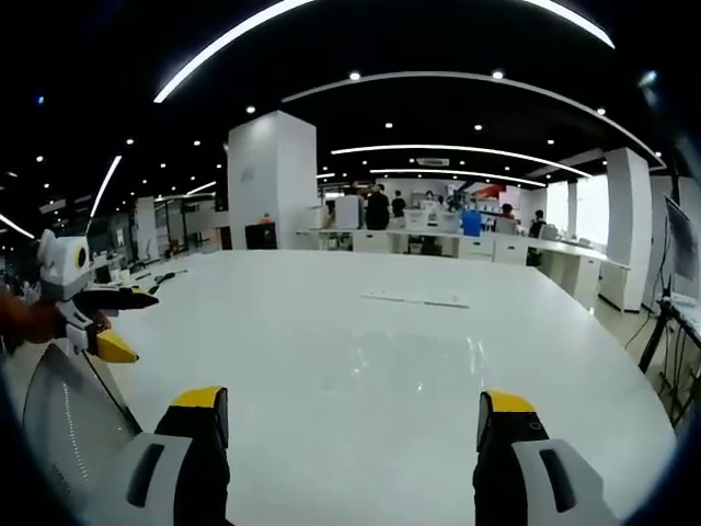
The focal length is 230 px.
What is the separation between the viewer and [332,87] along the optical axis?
204.7cm

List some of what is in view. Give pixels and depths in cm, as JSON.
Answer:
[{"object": "faint sheen", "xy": [400, 367], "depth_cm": 34.3}]

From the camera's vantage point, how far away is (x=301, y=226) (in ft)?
9.285

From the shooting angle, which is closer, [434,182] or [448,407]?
[448,407]

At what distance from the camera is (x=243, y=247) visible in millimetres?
2804

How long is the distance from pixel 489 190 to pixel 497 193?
0.872ft

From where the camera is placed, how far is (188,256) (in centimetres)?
146.6

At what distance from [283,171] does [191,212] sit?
161.24 inches

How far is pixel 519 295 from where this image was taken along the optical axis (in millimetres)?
595

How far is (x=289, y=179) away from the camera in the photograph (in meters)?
2.658

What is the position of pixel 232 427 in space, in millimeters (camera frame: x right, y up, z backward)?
(-146, -178, -215)

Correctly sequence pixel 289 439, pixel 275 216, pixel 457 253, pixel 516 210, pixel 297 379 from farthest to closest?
pixel 516 210, pixel 275 216, pixel 457 253, pixel 297 379, pixel 289 439

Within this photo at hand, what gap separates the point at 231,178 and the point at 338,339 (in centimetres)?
319.1

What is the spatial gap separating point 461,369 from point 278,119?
318.0cm

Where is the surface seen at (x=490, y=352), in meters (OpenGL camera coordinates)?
(0.252, -0.127, -0.353)

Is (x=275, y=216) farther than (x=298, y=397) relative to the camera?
Yes

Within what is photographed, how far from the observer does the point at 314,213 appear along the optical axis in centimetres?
263.9

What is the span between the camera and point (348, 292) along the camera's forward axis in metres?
0.686
